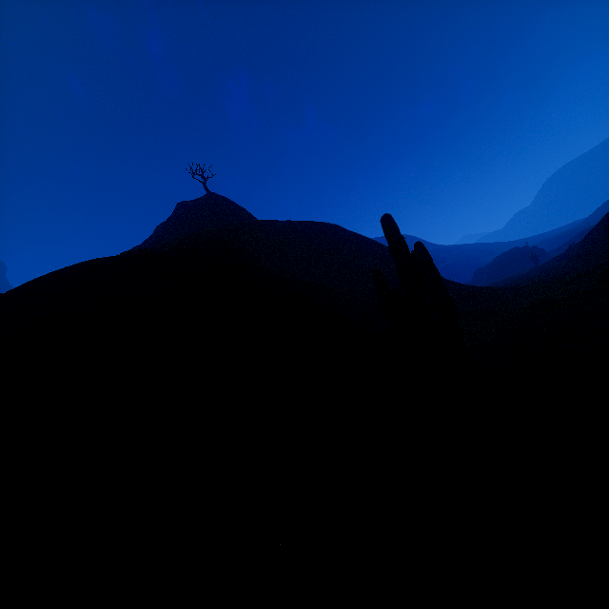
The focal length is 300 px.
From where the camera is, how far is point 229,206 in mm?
31562

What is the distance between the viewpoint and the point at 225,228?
20.5 meters

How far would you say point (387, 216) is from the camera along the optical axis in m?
7.15

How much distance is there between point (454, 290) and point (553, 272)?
11.8 m

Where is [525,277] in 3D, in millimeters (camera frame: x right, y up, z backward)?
(25589, 3137, -35219)

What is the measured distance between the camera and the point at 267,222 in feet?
79.8

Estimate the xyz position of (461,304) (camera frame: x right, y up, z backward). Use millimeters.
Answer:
(9762, 29, -18875)

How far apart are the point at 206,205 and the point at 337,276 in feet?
53.7

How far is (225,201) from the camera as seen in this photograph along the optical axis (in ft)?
106

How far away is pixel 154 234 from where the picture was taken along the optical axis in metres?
31.3

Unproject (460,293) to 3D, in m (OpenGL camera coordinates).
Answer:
(10.02, 0.70, -19.61)

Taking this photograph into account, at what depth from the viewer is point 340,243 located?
2589cm

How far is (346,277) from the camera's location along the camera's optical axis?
23.1m

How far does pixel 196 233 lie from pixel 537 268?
42042 millimetres

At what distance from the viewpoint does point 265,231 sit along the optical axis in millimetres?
22391

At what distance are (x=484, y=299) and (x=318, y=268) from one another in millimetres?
11320
